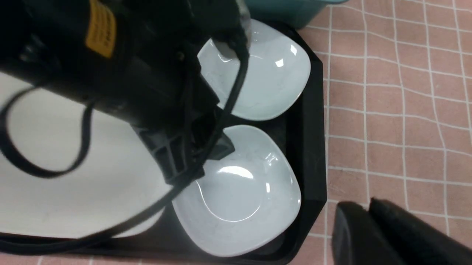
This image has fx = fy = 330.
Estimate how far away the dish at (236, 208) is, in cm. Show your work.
Actual size ≈ 12.8 cm
Edges: (204, 250), (278, 148)
Size in the image = √((278 − 204)² + (250 − 148)²) = 126 px
Depth = focal length × actual size ÷ size in the image = 330 × 12.8 ÷ 126 = 33.5 cm
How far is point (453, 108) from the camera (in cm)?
45.4
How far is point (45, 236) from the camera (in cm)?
32.3
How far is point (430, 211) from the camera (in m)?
0.396
